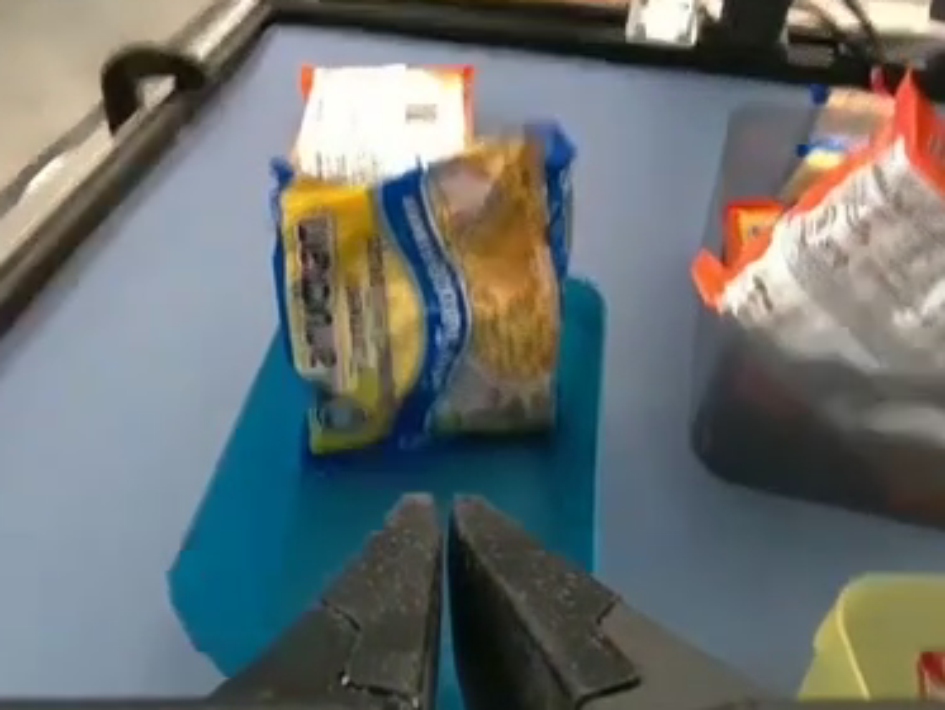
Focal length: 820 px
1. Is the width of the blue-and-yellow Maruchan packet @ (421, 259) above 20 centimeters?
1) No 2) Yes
1
